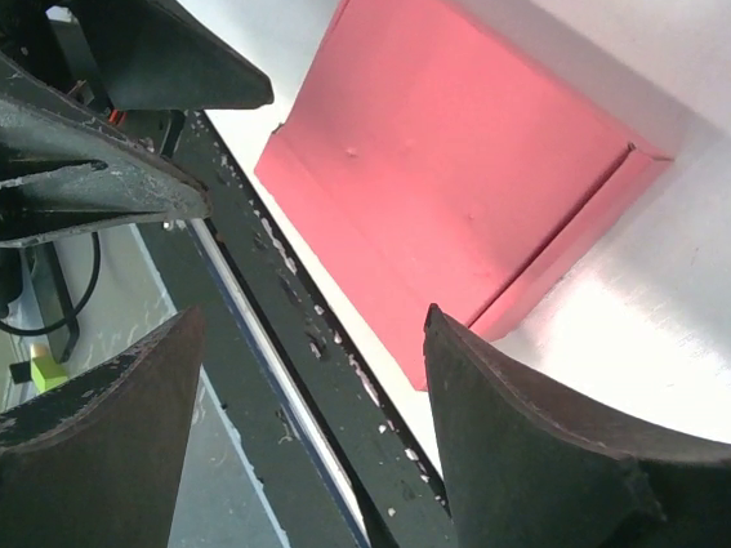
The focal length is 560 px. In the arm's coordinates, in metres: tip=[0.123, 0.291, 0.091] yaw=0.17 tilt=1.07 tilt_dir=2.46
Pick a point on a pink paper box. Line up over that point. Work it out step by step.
Pink paper box: at (451, 176)
Where the gripper would land: (449, 287)
Gap right in the image ≈ -0.002 m
Gap up in the image ≈ 0.037 m
Image right, in the arm's axes = (cos(yaw), sin(yaw)) = (cos(0.17), sin(0.17)) = (0.986, 0.169)
Image up, in the arm's axes = (-sin(yaw), cos(yaw)) = (-0.169, 0.986)
Move = gap right × image right + gap up × image up = -0.002 × (0.986, 0.169) + 0.037 × (-0.169, 0.986) = (-0.008, 0.036) m
Goal = tip + move = (0.123, 0.291) + (-0.008, 0.036) = (0.115, 0.327) m
Distance to move = √((-0.008)² + 0.036²) = 0.037 m
Lined up to begin with (within 0.02 m)? 0.037 ≥ 0.02, so no
